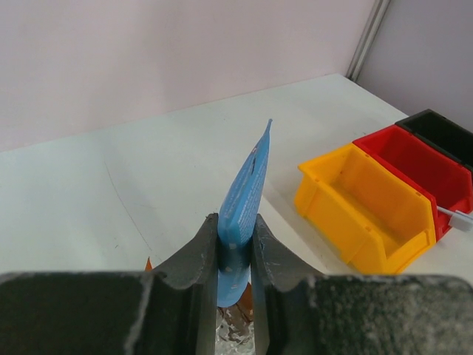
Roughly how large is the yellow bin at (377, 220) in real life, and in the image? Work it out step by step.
Real size: about 18.1 cm
Edge pixels: (318, 157), (413, 259)
Apparent size = sqrt((413 - 318)^2 + (259 - 157)^2) = 139 px
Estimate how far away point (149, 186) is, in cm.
43.9
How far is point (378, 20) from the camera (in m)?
0.746
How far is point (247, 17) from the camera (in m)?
0.546
